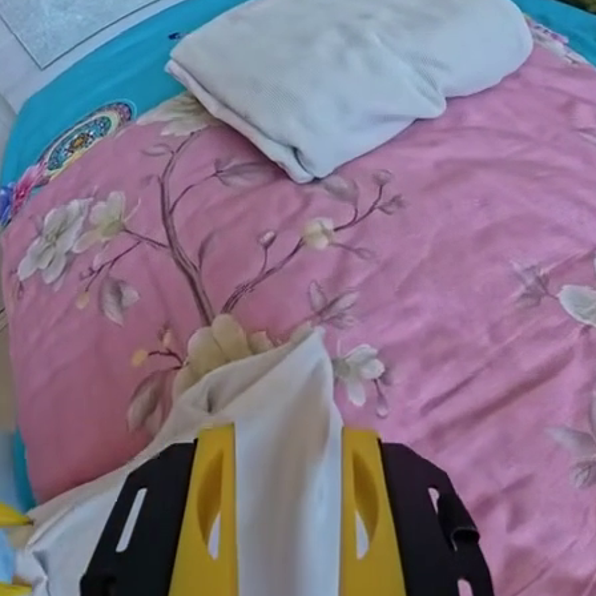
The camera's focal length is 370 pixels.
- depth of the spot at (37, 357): 30.9 cm
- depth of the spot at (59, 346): 30.3 cm
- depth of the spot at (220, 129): 39.6 cm
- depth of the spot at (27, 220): 43.9 cm
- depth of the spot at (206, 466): 8.7 cm
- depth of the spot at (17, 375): 31.7 cm
